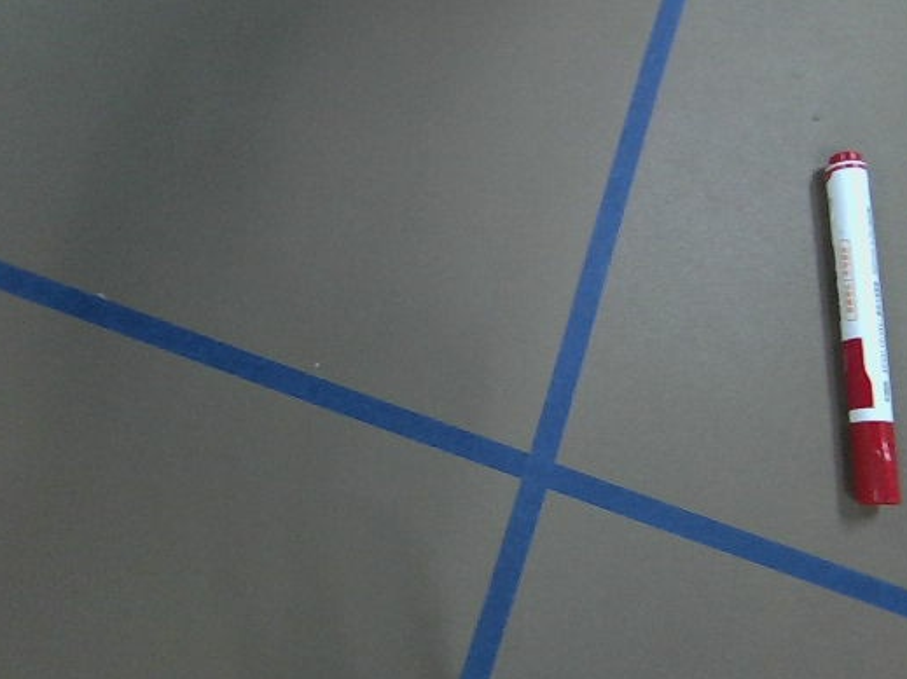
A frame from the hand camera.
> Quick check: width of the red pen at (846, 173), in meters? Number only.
0.015
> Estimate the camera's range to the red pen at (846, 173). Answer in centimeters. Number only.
31.7
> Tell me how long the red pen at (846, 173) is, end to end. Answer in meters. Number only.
0.139
